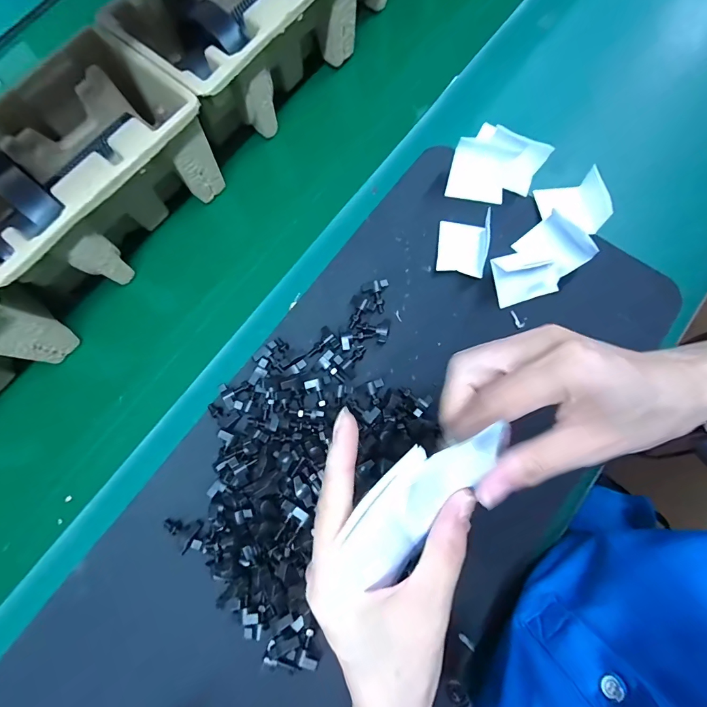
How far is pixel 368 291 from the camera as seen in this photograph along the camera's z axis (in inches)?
14.52

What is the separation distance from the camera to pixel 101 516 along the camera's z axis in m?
0.33

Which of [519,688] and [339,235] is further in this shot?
[339,235]

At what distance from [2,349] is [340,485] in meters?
0.33

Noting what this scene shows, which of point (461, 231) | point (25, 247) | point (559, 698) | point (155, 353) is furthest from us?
point (155, 353)

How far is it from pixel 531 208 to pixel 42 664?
61.4 cm

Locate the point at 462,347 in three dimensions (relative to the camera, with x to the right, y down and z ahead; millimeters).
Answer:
(105, -5, 361)

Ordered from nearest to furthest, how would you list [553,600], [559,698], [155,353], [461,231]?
[559,698]
[553,600]
[461,231]
[155,353]

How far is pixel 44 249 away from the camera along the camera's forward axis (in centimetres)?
30.1

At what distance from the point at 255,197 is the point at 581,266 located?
0.37 m

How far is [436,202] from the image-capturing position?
39.7cm

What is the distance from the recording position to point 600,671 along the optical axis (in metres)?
0.21

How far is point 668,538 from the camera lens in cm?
25.4

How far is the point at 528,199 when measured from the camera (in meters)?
0.39

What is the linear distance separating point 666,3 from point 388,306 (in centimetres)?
52.4

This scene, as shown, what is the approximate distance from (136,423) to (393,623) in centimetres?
35.6

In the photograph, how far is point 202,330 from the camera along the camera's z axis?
459mm

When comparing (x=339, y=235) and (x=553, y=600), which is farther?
(x=339, y=235)

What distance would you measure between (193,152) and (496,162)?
297mm

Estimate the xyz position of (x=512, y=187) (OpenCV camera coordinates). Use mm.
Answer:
(167, -173, 390)

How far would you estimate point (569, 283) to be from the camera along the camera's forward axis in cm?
36.5

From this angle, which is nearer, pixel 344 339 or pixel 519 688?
pixel 519 688

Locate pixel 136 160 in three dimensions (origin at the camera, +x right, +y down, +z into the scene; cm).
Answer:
(-17.9, -15.9, 30.7)
